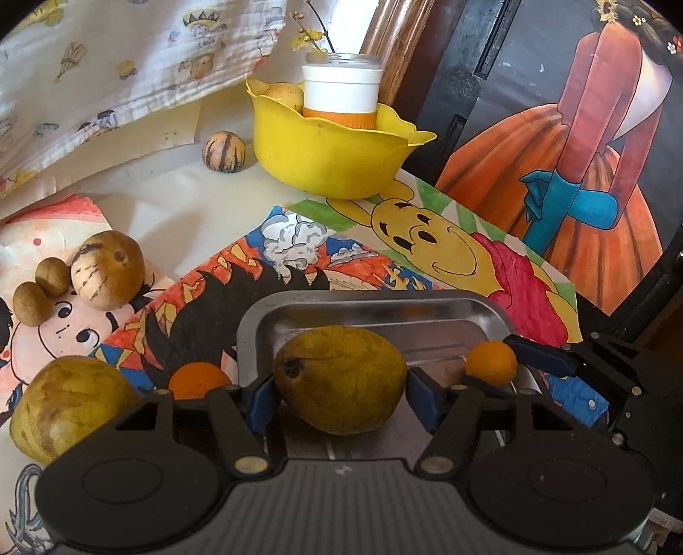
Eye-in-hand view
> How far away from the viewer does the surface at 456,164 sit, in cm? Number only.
61
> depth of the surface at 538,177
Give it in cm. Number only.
55
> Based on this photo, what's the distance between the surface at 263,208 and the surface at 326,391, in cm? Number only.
22
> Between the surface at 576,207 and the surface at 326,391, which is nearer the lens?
surface at 326,391
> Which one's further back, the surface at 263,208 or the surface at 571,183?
surface at 571,183
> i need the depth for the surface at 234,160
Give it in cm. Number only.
31
